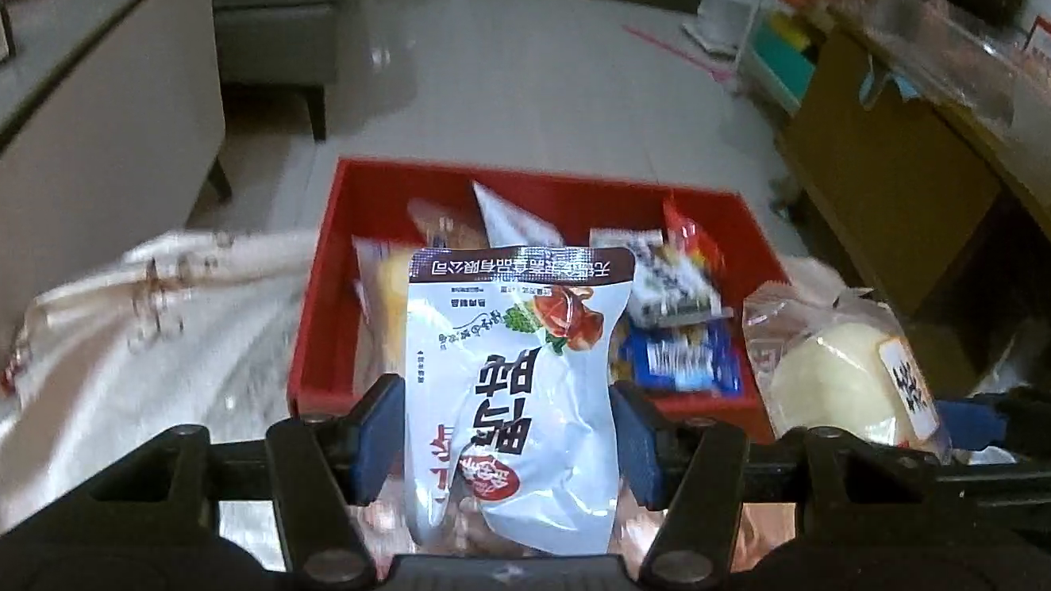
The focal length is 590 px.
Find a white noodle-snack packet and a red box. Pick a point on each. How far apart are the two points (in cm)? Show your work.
White noodle-snack packet: pixel (509, 331), depth ~ 15.3 cm
Red box: pixel (367, 201), depth ~ 38.0 cm
Offset across the image ~ 10.7 cm
Depth offset = 38.0 - 15.3 = 22.7 cm
Distance = sqrt(offset across the image**2 + depth offset**2) = sqrt(10.7**2 + 22.7**2) = 25.1 cm
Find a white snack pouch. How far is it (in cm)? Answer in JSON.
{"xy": [509, 227], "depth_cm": 33.9}
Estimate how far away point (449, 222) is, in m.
0.35
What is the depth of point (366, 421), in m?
0.11
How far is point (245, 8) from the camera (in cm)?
71.8
